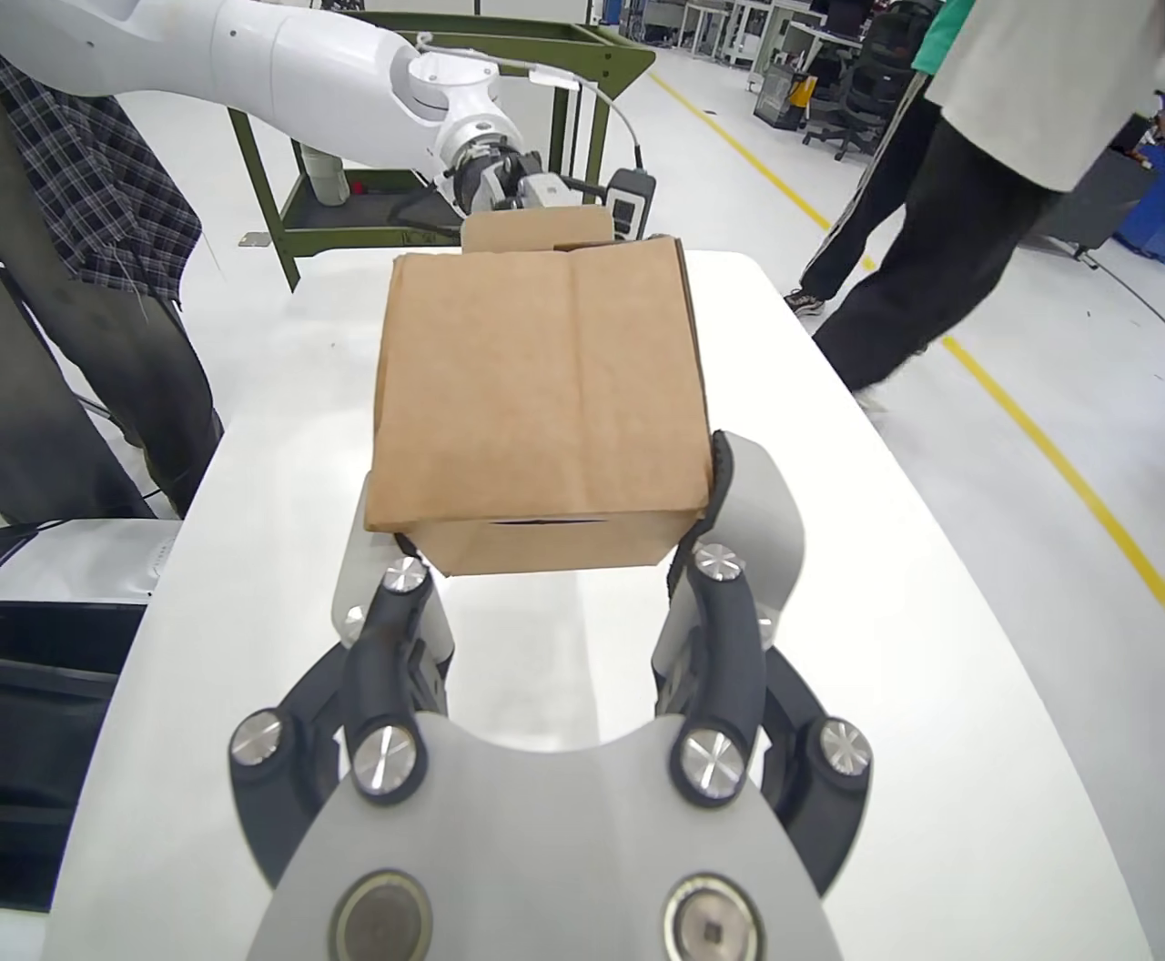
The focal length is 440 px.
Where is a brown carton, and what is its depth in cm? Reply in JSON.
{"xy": [540, 419], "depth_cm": 10.2}
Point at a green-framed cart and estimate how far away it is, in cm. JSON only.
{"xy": [301, 228], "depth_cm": 92.1}
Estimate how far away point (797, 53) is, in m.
3.68
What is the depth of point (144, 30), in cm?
27.4
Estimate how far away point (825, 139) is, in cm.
372.9
